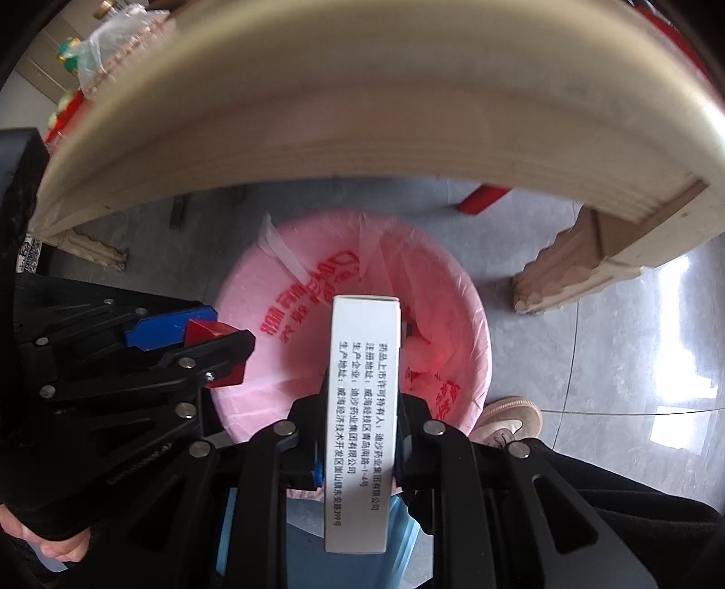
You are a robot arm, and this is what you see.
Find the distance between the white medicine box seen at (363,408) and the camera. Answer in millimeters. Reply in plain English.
In camera coordinates, the white medicine box seen at (363,408) has a depth of 74 millimeters.

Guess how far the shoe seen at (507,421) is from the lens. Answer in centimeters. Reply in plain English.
Measured from the camera, the shoe seen at (507,421) is 35.1 centimeters away.

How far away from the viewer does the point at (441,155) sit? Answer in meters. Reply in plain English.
The distance from the camera to the point at (441,155) is 0.122 meters.

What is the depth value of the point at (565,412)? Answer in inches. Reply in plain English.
The point at (565,412) sits 15.3 inches from the camera.

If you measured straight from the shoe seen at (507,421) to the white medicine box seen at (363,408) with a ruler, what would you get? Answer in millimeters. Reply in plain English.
The segment joining the shoe seen at (507,421) and the white medicine box seen at (363,408) has a length of 383 millimeters.

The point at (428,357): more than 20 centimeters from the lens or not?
yes

